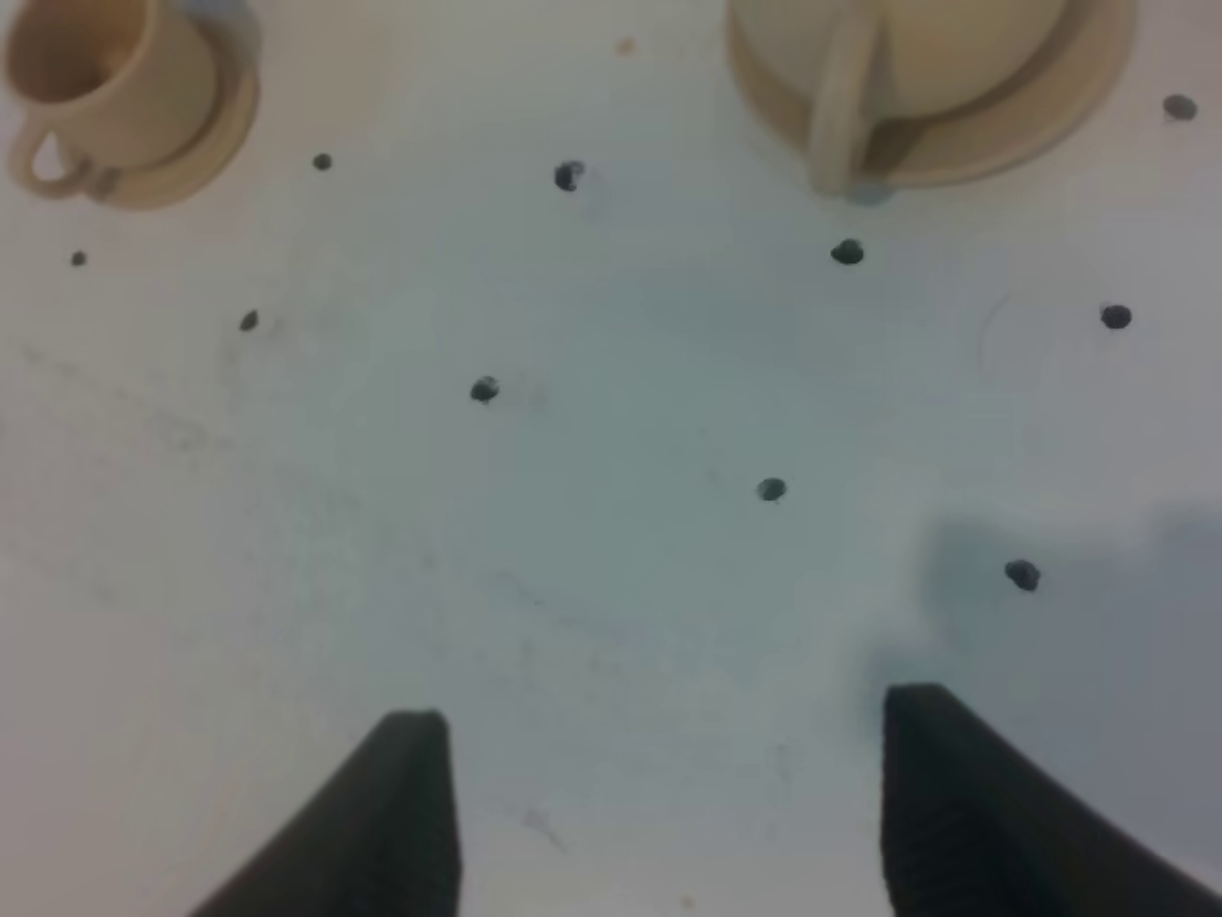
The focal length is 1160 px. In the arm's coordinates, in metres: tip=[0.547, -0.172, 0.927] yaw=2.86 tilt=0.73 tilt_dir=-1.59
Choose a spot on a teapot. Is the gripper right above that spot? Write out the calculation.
Teapot: at (898, 39)
Where the gripper would land: (764, 797)
Error right in the image ≈ 0.041 m
Error up in the image ≈ 0.170 m
Image right, in the arm's axes = (cos(yaw), sin(yaw)) = (cos(2.86), sin(2.86)) = (-0.961, 0.278)
Image up, in the arm's axes = (-sin(yaw), cos(yaw)) = (-0.278, -0.961)
Move = error right × image right + error up × image up = 0.041 × (-0.961, 0.278) + 0.170 × (-0.278, -0.961) = (-0.087, -0.152) m
Goal = tip + move = (0.547, -0.172) + (-0.087, -0.152) = (0.460, -0.324) m
Distance to move = √((-0.087)² + (-0.152)²) = 0.175 m
Lined up (within 0.02 m)? 0.175 ≥ 0.02, so no
